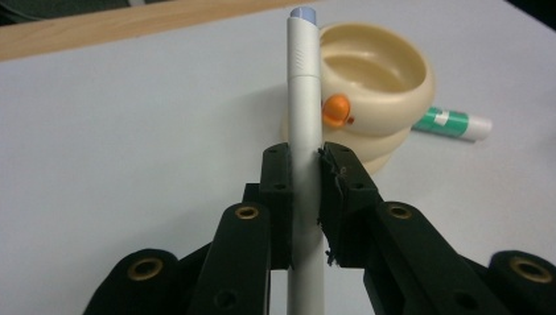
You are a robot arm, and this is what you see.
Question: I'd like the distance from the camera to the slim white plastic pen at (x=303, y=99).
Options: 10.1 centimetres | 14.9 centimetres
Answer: 10.1 centimetres

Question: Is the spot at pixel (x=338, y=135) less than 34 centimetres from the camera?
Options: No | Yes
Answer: Yes

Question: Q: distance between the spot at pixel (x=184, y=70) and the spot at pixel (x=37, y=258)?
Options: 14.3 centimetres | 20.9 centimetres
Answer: 20.9 centimetres

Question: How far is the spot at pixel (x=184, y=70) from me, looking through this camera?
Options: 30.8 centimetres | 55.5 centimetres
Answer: 30.8 centimetres

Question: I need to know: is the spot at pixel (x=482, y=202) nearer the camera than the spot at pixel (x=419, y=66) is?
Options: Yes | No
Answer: No

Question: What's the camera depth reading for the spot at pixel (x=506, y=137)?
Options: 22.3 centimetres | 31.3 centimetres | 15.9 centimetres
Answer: 31.3 centimetres

